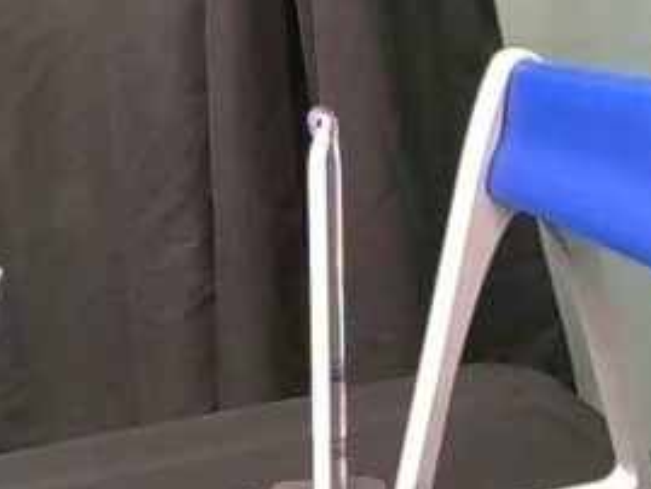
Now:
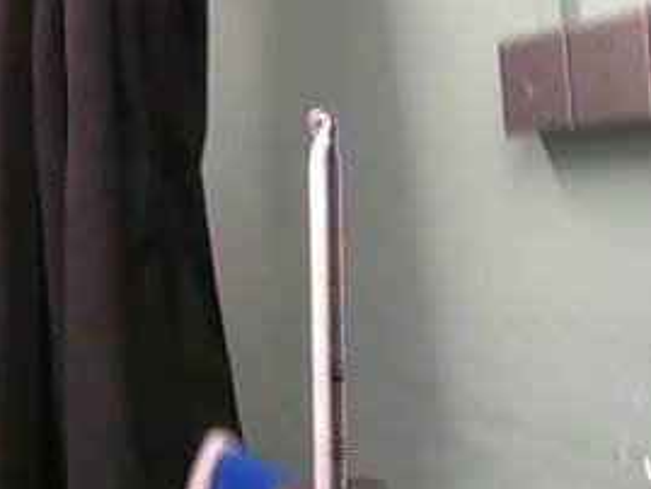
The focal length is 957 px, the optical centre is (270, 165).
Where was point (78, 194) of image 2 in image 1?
out of view
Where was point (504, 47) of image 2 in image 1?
out of view
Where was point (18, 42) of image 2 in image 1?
out of view
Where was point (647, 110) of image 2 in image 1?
out of view
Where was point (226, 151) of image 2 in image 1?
out of view
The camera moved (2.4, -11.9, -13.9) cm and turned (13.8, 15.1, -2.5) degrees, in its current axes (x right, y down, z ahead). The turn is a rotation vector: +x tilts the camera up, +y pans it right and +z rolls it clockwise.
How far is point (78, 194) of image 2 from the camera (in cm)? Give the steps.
Same point in image 1: out of view, so can't triangulate
Depth by eye ≈ 104.9 cm
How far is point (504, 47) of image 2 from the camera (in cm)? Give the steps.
Same point in image 1: out of view, so can't triangulate
Depth by eye ≈ 88.3 cm
